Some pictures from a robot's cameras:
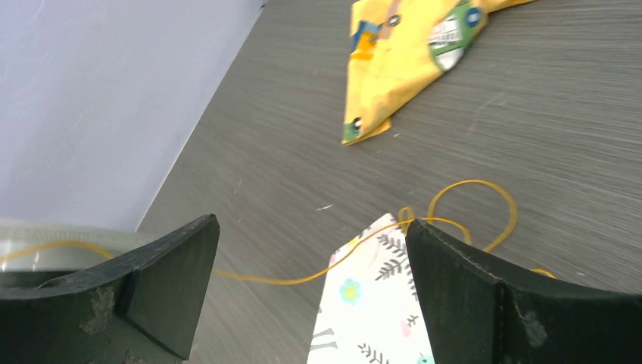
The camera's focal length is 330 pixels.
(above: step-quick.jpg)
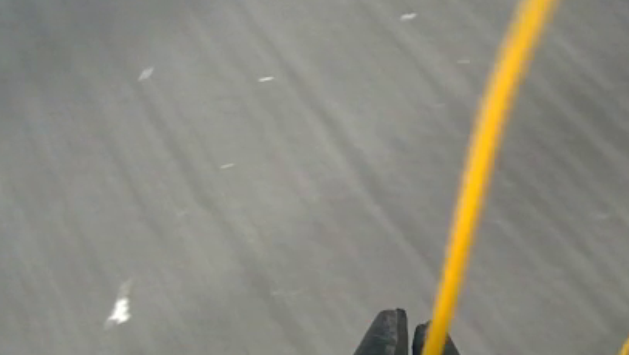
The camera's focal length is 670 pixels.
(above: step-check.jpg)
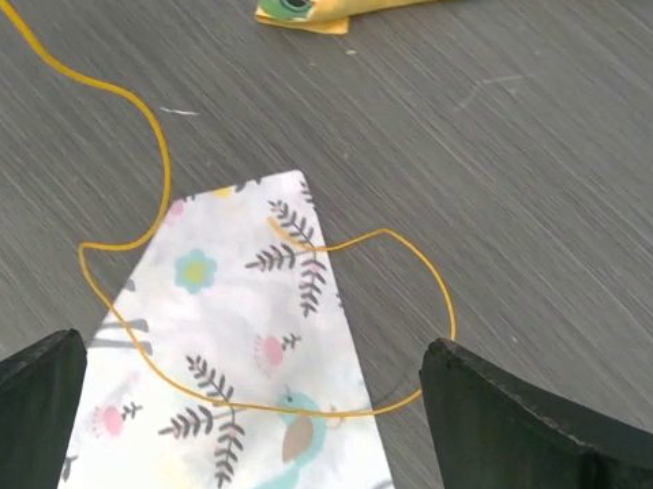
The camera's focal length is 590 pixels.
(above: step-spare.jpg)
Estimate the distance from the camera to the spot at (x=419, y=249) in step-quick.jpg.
13.2cm.
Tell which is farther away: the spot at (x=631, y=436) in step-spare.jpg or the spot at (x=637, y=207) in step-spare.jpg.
The spot at (x=637, y=207) in step-spare.jpg.
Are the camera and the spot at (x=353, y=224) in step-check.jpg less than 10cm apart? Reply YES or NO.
NO.
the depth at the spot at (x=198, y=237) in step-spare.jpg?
35.9cm.
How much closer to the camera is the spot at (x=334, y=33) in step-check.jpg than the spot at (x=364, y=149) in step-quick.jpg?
7.9cm.
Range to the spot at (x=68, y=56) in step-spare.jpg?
38.8cm.
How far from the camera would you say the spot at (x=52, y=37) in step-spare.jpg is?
39.1cm.
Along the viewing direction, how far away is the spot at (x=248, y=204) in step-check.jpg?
31.3cm.
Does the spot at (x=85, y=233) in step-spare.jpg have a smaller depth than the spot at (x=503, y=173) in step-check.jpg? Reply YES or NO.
NO.
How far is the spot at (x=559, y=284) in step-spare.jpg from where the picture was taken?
38.3cm.
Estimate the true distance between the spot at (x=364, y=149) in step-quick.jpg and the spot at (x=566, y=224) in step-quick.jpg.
21.8cm.
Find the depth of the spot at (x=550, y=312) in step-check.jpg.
24.0cm.
